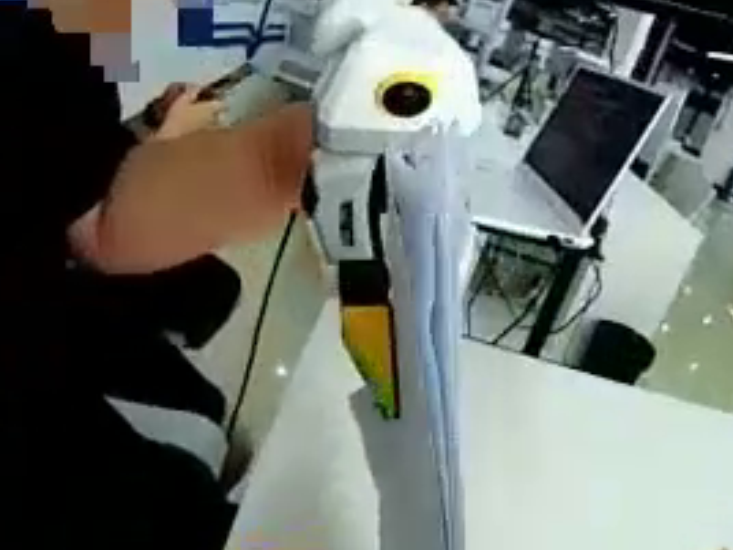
Q: Could you figure out which of the spot at pixel (641, 472) and the spot at pixel (387, 72) is farther away?
A: the spot at pixel (387, 72)
B: the spot at pixel (641, 472)
A: B
